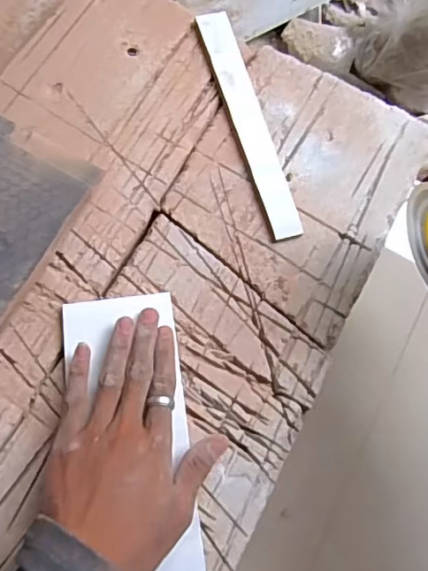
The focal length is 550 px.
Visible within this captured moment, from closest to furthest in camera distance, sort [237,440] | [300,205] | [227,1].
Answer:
[237,440] < [300,205] < [227,1]

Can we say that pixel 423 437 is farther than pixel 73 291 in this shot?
Yes

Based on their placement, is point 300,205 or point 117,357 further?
point 300,205

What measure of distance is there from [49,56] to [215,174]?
0.208m

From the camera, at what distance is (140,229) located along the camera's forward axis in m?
0.488

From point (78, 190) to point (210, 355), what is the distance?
18.1 centimetres

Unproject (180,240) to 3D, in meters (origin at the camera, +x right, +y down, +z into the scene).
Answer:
(-0.030, -0.041, 0.488)

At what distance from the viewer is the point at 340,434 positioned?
0.542 metres

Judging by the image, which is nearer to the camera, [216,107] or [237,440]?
[237,440]

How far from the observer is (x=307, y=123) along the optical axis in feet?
1.711

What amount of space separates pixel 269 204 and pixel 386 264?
0.142m

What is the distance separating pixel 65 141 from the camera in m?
0.491

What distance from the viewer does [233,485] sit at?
45.1 cm

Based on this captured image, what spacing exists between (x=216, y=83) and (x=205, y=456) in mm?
338

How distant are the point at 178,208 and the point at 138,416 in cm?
18.6

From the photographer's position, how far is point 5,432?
1.448 ft

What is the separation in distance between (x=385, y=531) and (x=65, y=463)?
12.15 inches

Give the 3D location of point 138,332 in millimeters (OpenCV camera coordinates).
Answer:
(-62, 37, 446)

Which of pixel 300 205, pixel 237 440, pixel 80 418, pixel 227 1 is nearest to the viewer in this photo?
pixel 80 418

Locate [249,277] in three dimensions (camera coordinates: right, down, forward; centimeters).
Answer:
(3.1, -0.8, 48.8)

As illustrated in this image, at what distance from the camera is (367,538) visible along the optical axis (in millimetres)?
528

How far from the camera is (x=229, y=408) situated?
46.5 cm

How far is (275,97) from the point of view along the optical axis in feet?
1.724
